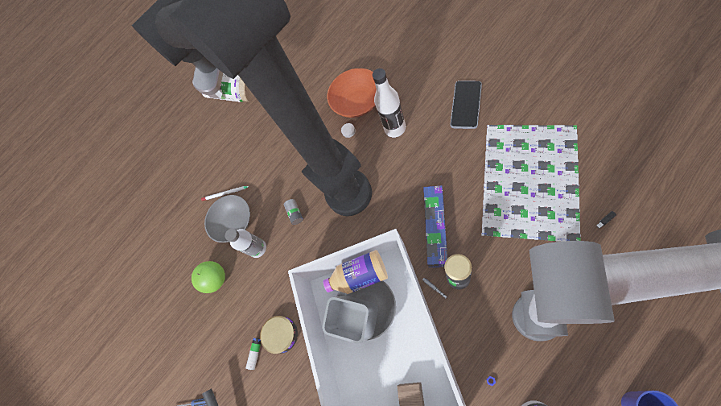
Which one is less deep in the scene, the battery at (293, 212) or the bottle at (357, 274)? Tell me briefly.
Pretty sure it's the bottle.
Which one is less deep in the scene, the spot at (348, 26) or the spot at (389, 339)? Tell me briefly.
Pretty sure it's the spot at (389, 339).
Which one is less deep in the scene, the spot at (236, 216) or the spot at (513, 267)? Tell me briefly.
Pretty sure it's the spot at (513, 267).
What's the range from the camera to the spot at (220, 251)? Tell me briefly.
Somewhere near 1.084 meters.
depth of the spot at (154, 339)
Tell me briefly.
Looks like 1.040 meters.
